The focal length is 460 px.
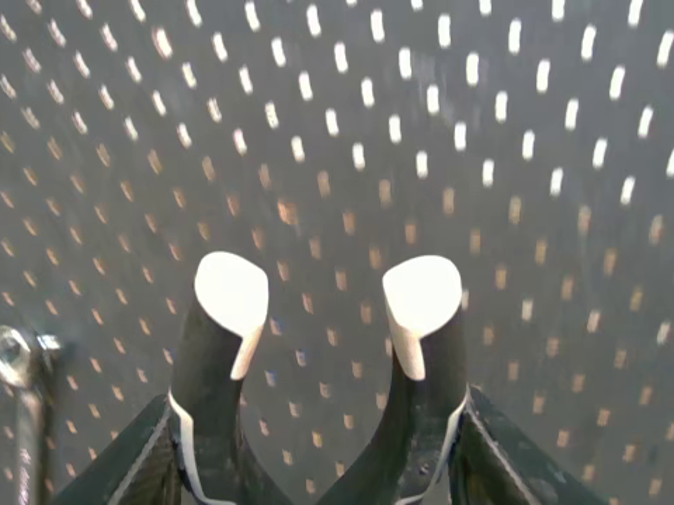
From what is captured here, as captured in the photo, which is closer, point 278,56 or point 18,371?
point 278,56

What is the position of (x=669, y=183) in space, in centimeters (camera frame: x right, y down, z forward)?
(13.0, -2.7, 18.8)

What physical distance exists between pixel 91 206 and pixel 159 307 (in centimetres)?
6.0

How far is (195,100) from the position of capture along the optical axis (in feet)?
0.662

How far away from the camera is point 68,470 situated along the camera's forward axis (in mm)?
236

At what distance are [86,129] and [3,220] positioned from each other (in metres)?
0.069

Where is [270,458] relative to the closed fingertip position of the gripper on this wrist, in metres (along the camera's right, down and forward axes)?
(-0.026, 0.066, 0.126)

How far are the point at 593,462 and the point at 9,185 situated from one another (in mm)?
306

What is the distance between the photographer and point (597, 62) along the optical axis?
7.24 inches

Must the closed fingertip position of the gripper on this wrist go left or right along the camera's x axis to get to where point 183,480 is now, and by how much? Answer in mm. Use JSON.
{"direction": "left", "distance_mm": 24}

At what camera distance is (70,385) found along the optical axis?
229 mm

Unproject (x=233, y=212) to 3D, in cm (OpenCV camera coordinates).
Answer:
(-4.8, -1.9, 20.8)

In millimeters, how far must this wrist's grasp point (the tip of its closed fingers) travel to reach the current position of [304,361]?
120

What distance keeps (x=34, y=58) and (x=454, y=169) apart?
0.668 feet

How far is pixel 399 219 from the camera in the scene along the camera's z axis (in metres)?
0.201

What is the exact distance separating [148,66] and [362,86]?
9.9 centimetres

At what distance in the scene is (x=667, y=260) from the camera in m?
0.192

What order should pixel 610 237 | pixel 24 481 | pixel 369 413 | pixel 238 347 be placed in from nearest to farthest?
pixel 238 347, pixel 610 237, pixel 369 413, pixel 24 481

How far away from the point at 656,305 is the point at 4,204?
306mm

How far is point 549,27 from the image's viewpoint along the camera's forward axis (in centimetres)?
18.4

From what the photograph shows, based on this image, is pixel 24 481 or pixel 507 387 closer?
pixel 507 387

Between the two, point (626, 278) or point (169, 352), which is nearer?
point (626, 278)

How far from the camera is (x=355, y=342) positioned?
8.30 inches

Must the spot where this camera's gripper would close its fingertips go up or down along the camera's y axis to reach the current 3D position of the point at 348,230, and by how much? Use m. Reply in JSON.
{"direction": "up", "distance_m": 0.046}

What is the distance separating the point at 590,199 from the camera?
192mm

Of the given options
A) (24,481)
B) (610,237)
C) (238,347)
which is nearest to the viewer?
(238,347)

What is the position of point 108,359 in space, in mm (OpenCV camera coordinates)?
(-118, 55, 225)
